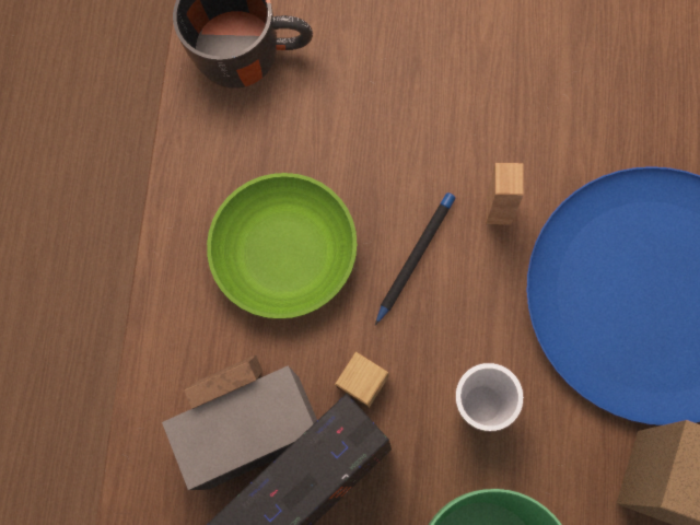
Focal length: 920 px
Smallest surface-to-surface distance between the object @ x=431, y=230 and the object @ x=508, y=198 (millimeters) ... 24
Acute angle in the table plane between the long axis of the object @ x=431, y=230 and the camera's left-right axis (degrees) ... 59
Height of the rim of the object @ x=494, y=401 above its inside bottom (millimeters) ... 57
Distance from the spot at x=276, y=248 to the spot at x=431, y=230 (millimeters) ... 121
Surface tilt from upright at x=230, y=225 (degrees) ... 43
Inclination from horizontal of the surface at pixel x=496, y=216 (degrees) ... 90
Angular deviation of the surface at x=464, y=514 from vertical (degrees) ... 89
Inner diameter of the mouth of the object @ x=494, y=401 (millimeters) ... 39
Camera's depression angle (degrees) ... 76
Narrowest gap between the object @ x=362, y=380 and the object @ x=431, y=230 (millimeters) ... 27
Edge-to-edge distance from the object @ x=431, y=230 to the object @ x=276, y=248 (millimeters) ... 34
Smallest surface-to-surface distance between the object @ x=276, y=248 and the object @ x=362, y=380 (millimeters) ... 42
